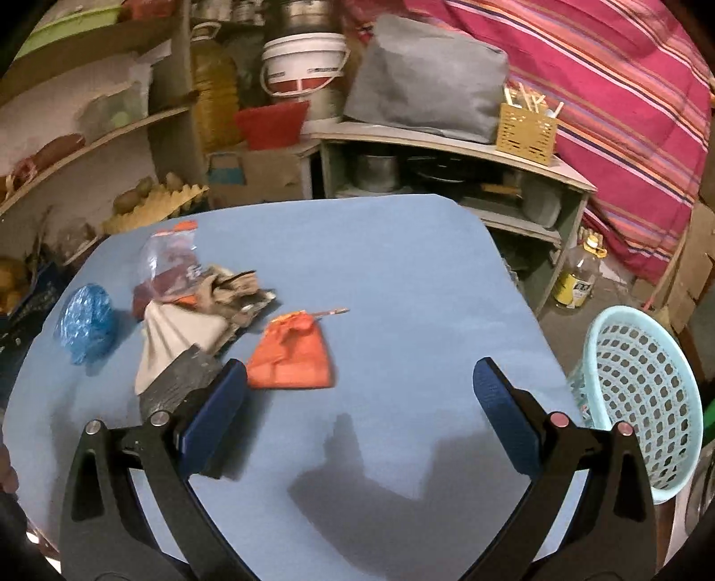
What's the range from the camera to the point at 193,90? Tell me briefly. Somewhere near 50.3 cm.
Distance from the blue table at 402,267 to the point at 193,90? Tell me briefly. Approximately 72.6 cm.
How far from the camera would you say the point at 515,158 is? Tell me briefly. 53.6 cm from the camera.
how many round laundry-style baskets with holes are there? just one
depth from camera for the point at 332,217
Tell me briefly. The camera is 39.3 cm from the point at 332,217.
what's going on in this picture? a two-fingered gripper is held over a blue table with some crumpled bags and cloth-like items on it, with cluttered shelves, a striped pink cloth and a pale basket around it.
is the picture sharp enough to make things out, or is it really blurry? clear enough to make things out
